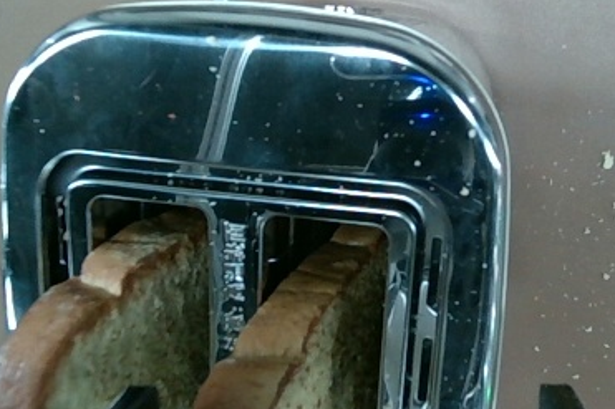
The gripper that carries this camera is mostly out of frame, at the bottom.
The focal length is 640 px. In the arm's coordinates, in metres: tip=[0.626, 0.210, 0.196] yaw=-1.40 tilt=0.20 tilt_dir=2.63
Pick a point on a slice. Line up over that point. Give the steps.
Slice: pixel (118, 327)
Where the gripper would land: (374, 321)
Offset right in the picture: about -0.065 m
Offset up in the picture: about 0.013 m
Picture right, in the arm's axes = (cos(yaw), sin(yaw)) = (cos(-1.40), sin(-1.40)) = (0.170, -0.985)
Picture up, in the arm's axes = (-sin(yaw), cos(yaw)) = (0.985, 0.170)
Move = offset right * picture right + offset up * picture up = -0.065 * (0.170, -0.985) + 0.013 * (0.985, 0.170) = (0.002, 0.066) m
Goal = tip + move = (0.626, 0.210) + (0.002, 0.066) = (0.628, 0.276) m
Distance to move = sqrt(0.002^2 + 0.066^2) = 0.066 m
Already lined up (within 0.02 m)? 0.066 >= 0.02, so no
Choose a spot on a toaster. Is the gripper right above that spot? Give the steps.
Toaster: pixel (292, 123)
Where the gripper would land: (374, 321)
Offset right in the picture: about -0.017 m
Offset up in the picture: about 0.067 m
Picture right, in the arm's axes = (cos(yaw), sin(yaw)) = (cos(-1.40), sin(-1.40)) = (0.170, -0.985)
Picture up, in the arm's axes = (-sin(yaw), cos(yaw)) = (0.985, 0.170)
Move = offset right * picture right + offset up * picture up = -0.017 * (0.170, -0.985) + 0.067 * (0.985, 0.170) = (0.063, 0.028) m
Goal = tip + move = (0.626, 0.210) + (0.063, 0.028) = (0.689, 0.238) m
Distance to move = sqrt(0.063^2 + 0.028^2) = 0.069 m
Lined up (within 0.02 m)? 0.069 >= 0.02, so no
